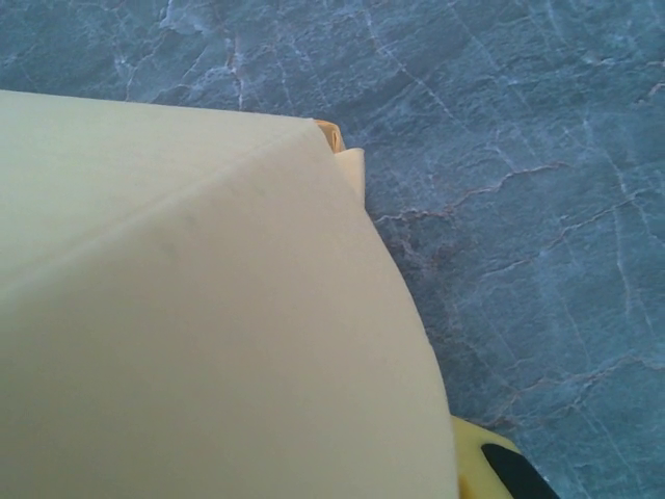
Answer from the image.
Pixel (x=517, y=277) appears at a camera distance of 3.9 in.
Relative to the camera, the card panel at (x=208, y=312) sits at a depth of 1.9 in.
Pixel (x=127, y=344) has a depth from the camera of 1.7 in.
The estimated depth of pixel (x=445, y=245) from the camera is 4.0 in.
